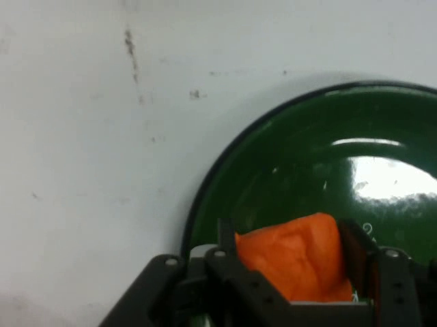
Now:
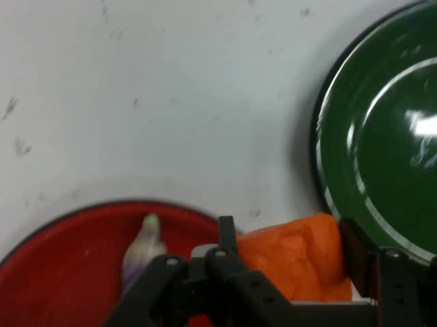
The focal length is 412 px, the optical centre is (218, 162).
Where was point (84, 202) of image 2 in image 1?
out of view
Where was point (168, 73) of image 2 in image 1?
[31, 167]
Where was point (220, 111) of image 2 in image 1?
[90, 215]
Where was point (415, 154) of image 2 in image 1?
hidden
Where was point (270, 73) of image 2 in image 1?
[152, 170]
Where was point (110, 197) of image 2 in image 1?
out of view
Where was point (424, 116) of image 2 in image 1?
hidden
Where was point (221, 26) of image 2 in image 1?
[98, 112]
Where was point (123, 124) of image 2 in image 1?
out of view
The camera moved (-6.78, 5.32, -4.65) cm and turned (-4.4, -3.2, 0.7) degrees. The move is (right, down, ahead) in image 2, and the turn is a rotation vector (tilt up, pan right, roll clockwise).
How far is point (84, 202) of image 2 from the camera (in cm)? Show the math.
Match in image 1: out of view, so can't triangulate
Estimated depth ≈ 31.5 cm
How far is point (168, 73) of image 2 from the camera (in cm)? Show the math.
Match in image 1: (31, 167)
Lens distortion: small
Without the rotation = (31, 167) rotated by (4.4, 3.2, -0.7) degrees = (58, 138)
Shift in x = 58 − 168 = -110 px
Pixels from centre = 58 − 218 = -160 px
Depth = (focal length × move right − pixels from centre × move ahead) / shift = (412 × (-6.78) − (-160) × (-4.65)) / (-110) = (-2793.36 − 744) / (-110) = -3537.36 / (-110) = 32.2 cm
